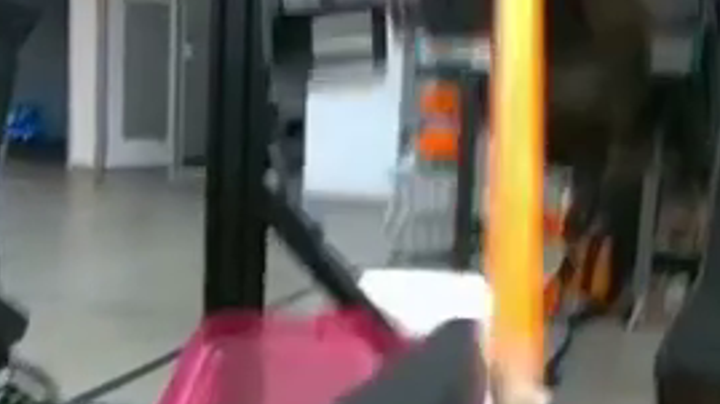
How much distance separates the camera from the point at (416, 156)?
~2.80 m
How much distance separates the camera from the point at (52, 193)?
~5.81 m
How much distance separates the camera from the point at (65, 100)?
~5.70 m
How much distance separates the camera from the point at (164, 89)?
~5.65 m
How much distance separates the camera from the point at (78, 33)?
~5.62 m
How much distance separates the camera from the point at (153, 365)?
~3.36 m
